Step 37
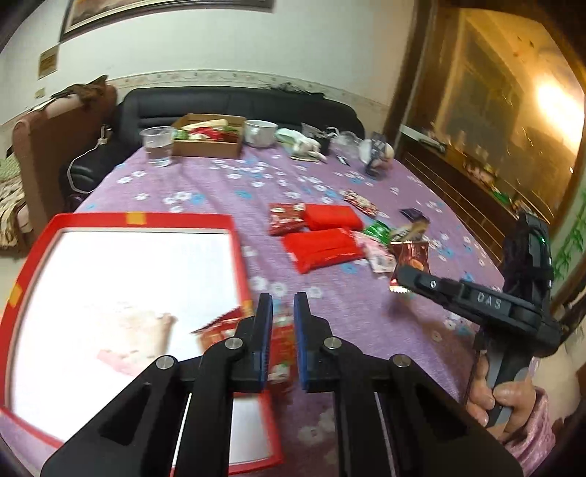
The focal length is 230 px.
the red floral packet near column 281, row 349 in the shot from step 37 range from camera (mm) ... 155
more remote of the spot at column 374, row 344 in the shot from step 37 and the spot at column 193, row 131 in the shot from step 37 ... spot at column 193, row 131 in the shot from step 37
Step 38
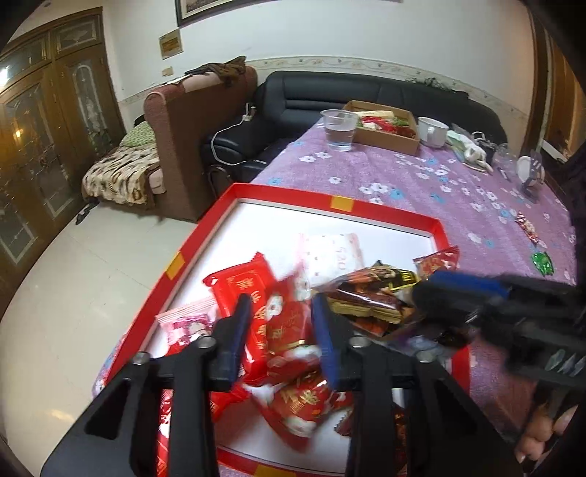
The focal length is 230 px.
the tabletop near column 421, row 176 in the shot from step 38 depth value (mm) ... 336
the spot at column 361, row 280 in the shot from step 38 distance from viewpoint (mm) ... 143
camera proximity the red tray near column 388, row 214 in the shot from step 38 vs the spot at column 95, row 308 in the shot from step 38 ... red tray near column 388, row 214 in the shot from step 38
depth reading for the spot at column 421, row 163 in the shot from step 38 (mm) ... 379
